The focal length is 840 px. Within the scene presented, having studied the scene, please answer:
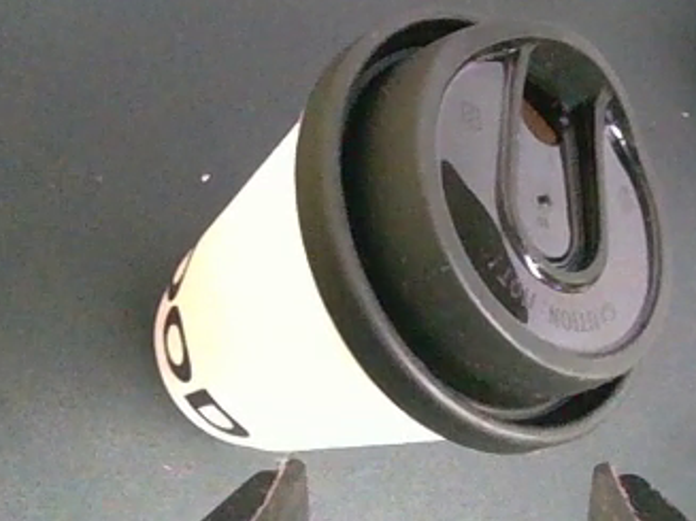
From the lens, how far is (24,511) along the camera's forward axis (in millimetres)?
209

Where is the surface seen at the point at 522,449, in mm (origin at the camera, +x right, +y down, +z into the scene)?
(32, 34, 149)

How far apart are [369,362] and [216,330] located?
0.209ft

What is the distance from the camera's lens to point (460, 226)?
14.2cm

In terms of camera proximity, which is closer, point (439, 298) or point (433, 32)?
point (439, 298)

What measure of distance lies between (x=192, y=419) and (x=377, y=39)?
0.125m

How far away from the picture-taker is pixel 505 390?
0.143 metres

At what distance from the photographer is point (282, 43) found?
29.2 centimetres

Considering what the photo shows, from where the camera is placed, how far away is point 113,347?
0.759 feet

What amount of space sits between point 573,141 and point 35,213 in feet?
0.475

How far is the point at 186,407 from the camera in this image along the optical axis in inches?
9.08

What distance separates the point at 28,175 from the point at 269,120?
0.259ft

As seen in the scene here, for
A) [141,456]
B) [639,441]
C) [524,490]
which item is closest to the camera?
[141,456]

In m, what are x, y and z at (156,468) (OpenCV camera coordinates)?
(-0.050, 0.055, 0.228)

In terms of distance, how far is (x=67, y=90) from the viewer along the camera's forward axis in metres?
0.246

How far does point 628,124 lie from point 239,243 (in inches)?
3.40

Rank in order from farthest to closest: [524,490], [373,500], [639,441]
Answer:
[639,441]
[524,490]
[373,500]

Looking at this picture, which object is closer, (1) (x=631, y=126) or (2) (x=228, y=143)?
(1) (x=631, y=126)

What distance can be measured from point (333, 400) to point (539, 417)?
1.66 inches

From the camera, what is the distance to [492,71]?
15.2cm

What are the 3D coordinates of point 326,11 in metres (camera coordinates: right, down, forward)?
(-0.007, -0.092, 0.307)

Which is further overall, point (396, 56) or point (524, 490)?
point (524, 490)

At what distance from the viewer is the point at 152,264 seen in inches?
9.60
